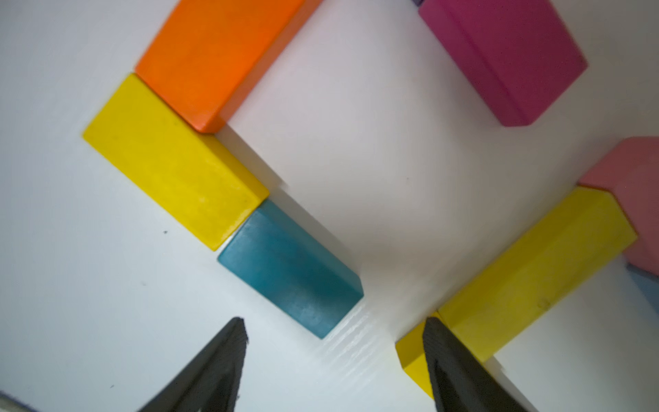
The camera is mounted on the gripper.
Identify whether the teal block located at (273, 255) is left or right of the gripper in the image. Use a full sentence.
The teal block located at (273, 255) is positioned to the gripper's left.
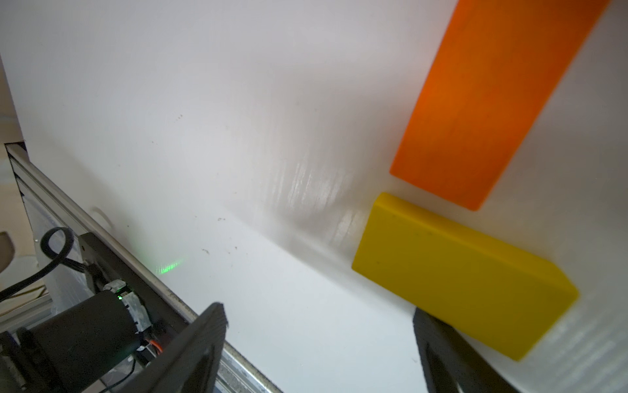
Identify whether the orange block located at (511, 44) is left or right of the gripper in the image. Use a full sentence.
The orange block located at (511, 44) is positioned to the gripper's right.
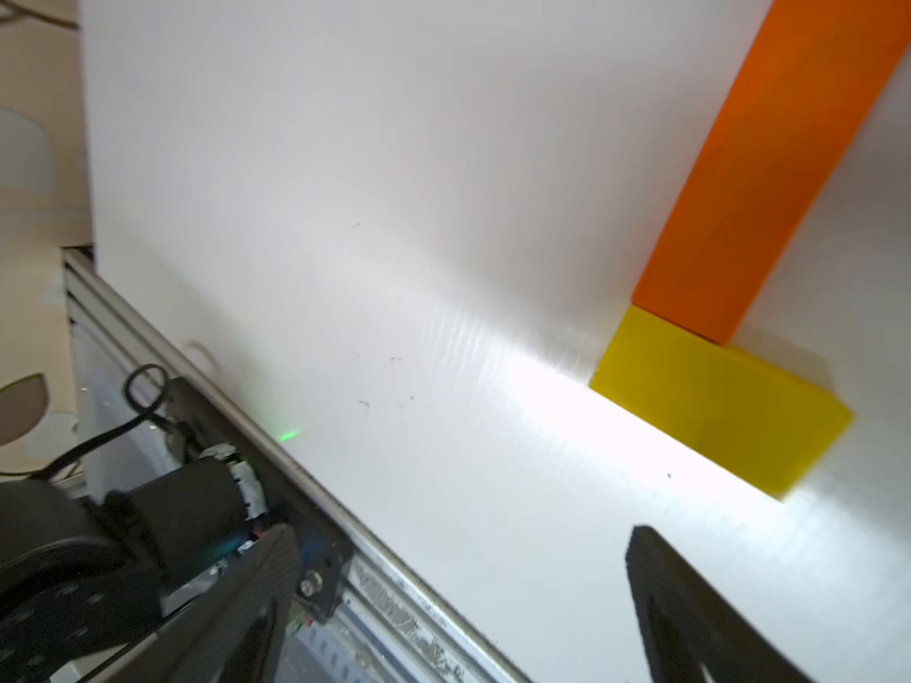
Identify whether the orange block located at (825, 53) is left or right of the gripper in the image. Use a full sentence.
The orange block located at (825, 53) is positioned to the gripper's right.
